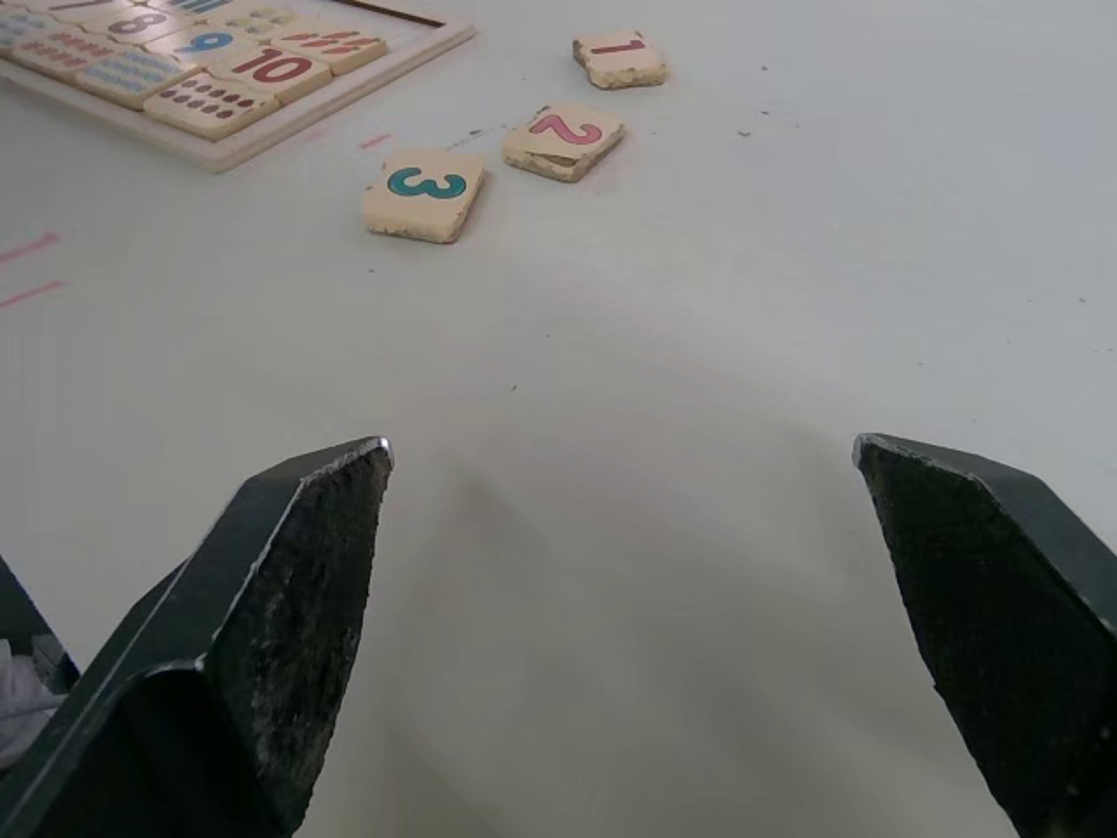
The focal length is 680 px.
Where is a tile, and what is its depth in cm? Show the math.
Pixel: (424, 192)
Opposite edges: (370, 187), (472, 200)
Apparent size = sqrt((472 - 370)^2 + (200 - 187)^2) = 103 px
Actual size ≈ 2.8 cm
Distance = focal length * actual size / apparent size = 680 * 2.8 / 103 = 18.5 cm
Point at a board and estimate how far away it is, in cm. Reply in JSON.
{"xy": [440, 35], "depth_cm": 25.7}
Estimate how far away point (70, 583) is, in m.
0.11
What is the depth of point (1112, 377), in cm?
14.0
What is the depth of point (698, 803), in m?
0.09
